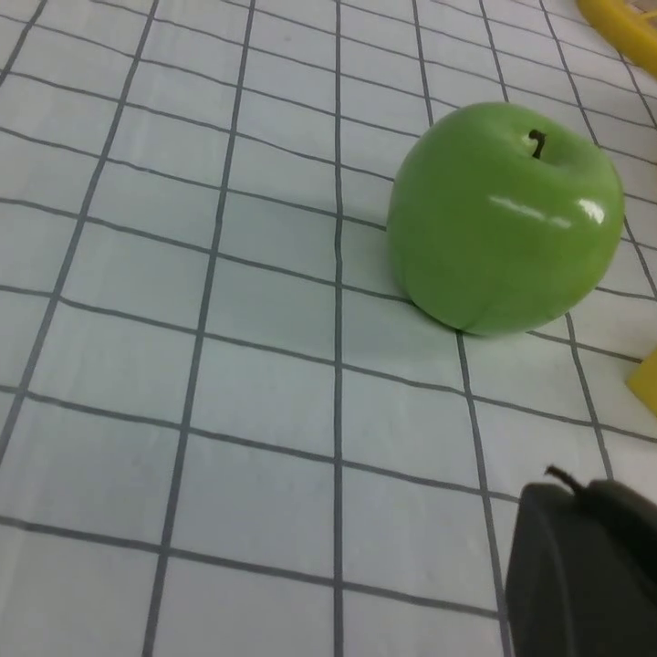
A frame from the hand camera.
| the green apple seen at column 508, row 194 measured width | 77 mm |
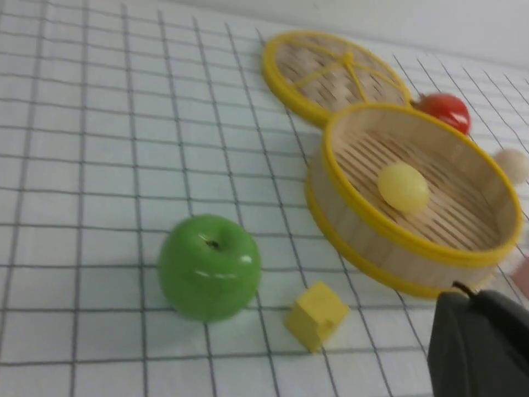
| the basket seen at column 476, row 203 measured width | 205 mm |
